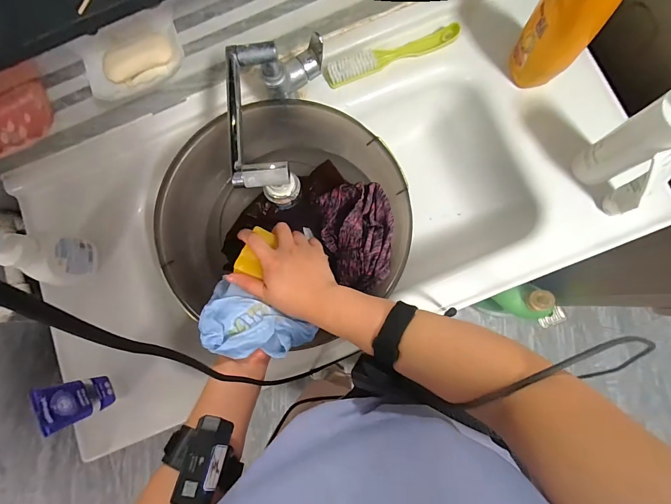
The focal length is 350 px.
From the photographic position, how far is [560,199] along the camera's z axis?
551 mm

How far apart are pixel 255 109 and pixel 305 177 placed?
0.135 metres

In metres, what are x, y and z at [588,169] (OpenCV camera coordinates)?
(0.386, -0.125, 0.527)

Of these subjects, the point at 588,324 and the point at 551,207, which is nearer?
the point at 551,207

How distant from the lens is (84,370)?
0.554 meters

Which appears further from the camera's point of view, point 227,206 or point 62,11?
point 227,206

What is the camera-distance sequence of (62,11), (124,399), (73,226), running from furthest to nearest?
(73,226), (124,399), (62,11)

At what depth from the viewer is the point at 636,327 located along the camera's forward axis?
49.69 inches

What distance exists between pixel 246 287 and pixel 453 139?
49.2 cm

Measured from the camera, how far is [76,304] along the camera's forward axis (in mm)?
551

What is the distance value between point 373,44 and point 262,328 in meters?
0.515

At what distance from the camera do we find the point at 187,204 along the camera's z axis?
1.808ft

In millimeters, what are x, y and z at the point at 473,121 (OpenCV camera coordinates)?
(249, -236, 626)

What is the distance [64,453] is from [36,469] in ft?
0.234

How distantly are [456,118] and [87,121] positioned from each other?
643 mm

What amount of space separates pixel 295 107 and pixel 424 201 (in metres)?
0.323

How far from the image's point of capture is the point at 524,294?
1044mm

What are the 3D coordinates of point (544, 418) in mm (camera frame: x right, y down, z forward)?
(142, 113, 235)

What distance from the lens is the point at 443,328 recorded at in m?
0.309

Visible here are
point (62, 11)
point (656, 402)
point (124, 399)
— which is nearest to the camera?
point (62, 11)

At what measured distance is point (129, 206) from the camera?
2.025ft

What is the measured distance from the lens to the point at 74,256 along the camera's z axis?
1.822ft

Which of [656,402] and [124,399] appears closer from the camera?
[124,399]
